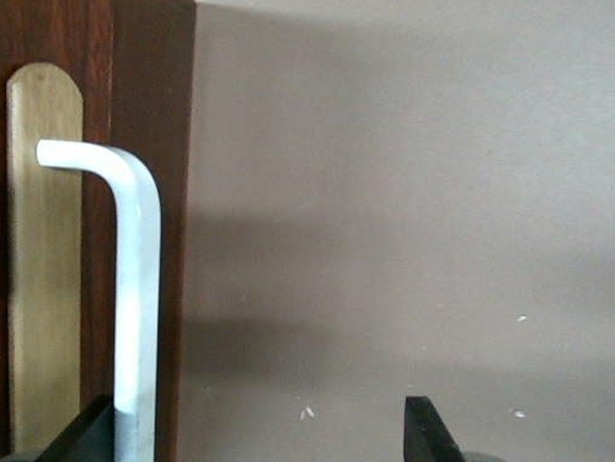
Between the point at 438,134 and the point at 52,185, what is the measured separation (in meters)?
0.191

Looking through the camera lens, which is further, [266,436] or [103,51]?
[266,436]

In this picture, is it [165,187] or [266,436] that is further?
[266,436]

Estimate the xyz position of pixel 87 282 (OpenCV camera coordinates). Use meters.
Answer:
(-0.080, 0.019, 0.170)

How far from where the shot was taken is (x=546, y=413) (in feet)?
0.861

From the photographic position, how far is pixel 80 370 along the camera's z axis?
0.167 m

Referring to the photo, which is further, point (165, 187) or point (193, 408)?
point (193, 408)

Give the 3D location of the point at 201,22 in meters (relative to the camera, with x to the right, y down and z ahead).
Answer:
(-0.062, -0.121, 0.277)

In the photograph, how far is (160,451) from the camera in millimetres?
281

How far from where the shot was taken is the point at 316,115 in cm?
27.0

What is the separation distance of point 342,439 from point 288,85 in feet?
0.690

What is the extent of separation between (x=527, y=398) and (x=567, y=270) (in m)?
0.074

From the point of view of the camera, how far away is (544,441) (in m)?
0.264

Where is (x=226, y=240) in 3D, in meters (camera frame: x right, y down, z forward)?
(-0.049, 0.006, 0.286)

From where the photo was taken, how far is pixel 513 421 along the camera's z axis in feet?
0.873

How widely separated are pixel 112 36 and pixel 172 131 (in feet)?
0.240

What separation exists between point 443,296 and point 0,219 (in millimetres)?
214

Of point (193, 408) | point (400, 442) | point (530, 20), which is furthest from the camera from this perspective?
point (193, 408)

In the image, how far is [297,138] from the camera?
0.273 meters

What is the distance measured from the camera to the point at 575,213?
252mm

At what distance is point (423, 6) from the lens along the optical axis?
10.06 inches

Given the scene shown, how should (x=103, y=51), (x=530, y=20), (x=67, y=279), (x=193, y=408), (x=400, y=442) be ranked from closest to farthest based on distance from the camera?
(x=67, y=279) → (x=103, y=51) → (x=530, y=20) → (x=400, y=442) → (x=193, y=408)

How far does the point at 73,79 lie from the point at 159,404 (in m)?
0.189
